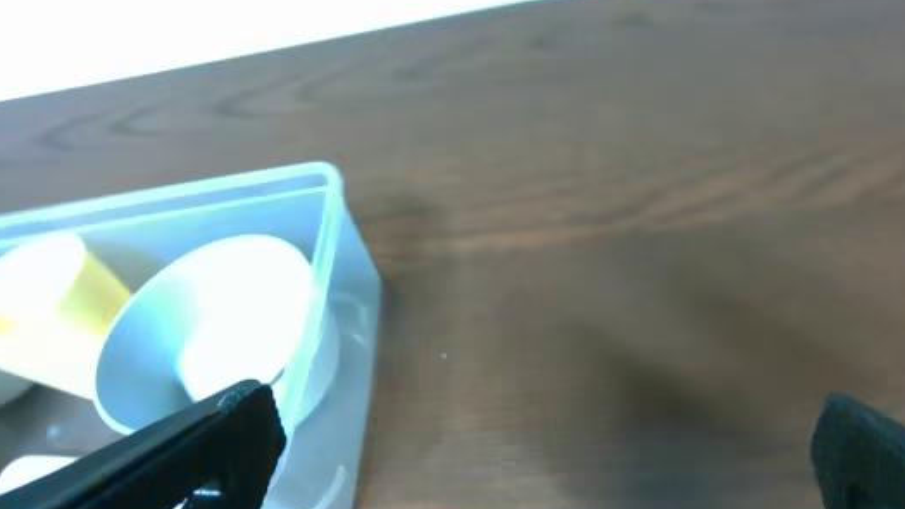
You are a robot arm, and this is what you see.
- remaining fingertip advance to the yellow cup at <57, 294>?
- 0.198 meters
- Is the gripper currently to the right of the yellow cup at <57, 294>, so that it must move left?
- yes
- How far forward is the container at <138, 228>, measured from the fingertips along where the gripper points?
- 0.222 meters
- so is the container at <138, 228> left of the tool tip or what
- yes
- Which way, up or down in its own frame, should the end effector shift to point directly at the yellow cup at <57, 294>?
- down
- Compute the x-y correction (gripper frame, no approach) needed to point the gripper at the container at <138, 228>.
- left: 0.236 meters, then down: 0.064 meters
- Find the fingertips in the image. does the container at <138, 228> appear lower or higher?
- higher
